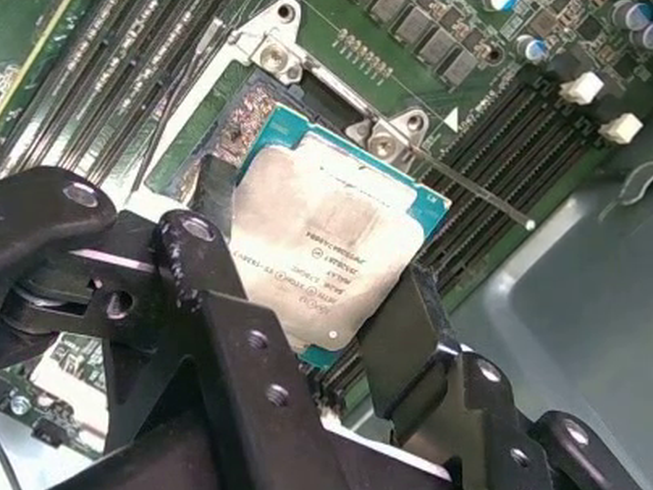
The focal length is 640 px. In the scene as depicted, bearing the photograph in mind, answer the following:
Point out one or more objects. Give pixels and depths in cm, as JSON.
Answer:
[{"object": "cpu", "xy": [335, 248], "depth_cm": 14.5}]

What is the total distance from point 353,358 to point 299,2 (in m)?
0.133

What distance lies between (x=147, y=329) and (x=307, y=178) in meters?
0.051

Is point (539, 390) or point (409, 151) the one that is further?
point (409, 151)

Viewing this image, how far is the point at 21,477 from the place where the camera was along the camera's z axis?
11.11 inches

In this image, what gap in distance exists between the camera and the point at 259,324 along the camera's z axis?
0.299 ft

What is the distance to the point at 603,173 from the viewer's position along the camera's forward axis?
239 millimetres

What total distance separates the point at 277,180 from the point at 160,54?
0.088 metres

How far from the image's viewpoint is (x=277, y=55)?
0.673ft

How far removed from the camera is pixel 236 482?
0.068 metres

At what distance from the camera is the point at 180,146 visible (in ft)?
0.707

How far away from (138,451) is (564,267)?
194 millimetres

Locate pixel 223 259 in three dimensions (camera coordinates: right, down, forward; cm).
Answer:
(-1.8, 0.3, 11.1)

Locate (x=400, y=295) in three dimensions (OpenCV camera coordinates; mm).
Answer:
(17, 12, 150)

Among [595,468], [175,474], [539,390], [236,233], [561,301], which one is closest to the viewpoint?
[175,474]

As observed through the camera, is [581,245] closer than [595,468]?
No

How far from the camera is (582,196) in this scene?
242 mm

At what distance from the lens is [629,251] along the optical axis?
0.699 feet
